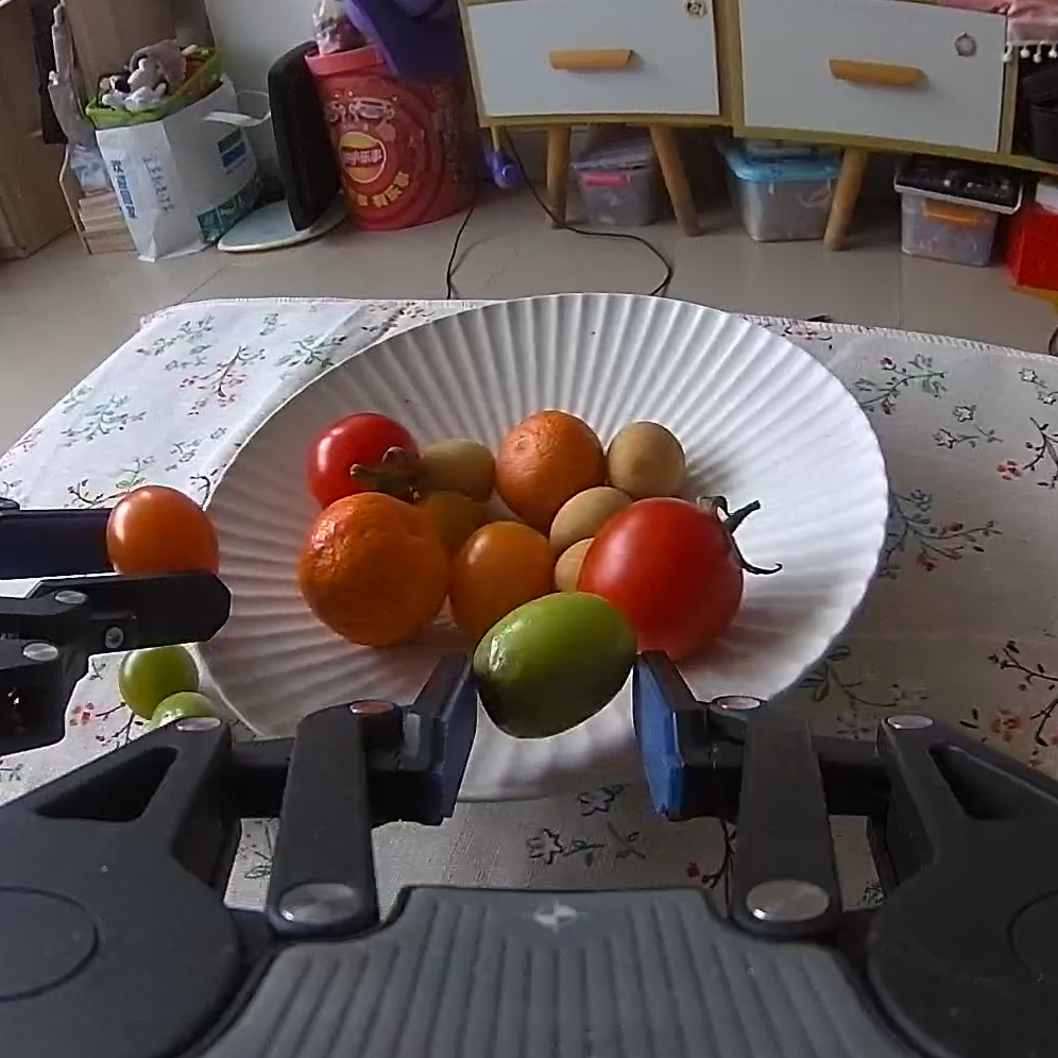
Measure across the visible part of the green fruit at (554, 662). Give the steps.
Real size ≈ 2.3 cm
Edges: (526, 606), (584, 722)
Apparent size = √((584 - 526)² + (722 - 606)²) = 130 px
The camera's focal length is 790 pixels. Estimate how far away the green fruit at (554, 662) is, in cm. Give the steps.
Depth = focal length × real size / apparent size = 790 × 2.3 / 130 = 14.0 cm
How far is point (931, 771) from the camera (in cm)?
7.4
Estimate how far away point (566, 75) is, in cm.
102.6
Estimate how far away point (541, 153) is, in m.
1.194
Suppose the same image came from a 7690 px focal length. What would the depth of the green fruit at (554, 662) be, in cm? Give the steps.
Depth = focal length × real size / apparent size = 7690 × 2.3 / 130 = 136.1 cm
